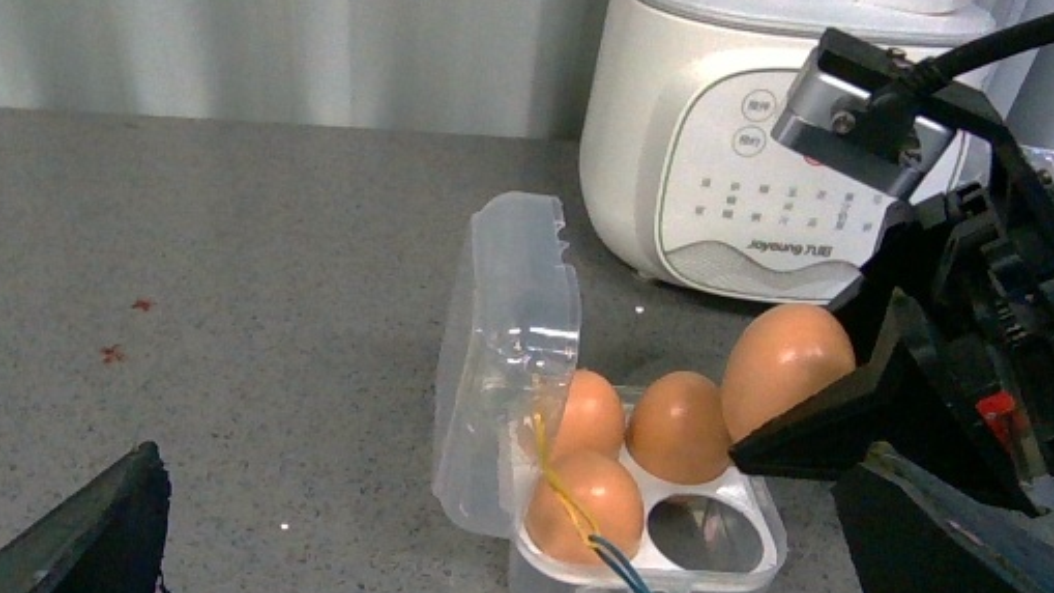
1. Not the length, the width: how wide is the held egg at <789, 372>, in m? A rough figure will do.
Roughly 0.05 m.
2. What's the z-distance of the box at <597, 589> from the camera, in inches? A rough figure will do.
Roughly 11 in.
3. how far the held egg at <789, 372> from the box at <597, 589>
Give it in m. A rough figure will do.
Roughly 0.10 m.
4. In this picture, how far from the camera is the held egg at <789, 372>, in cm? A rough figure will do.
Roughly 26 cm.
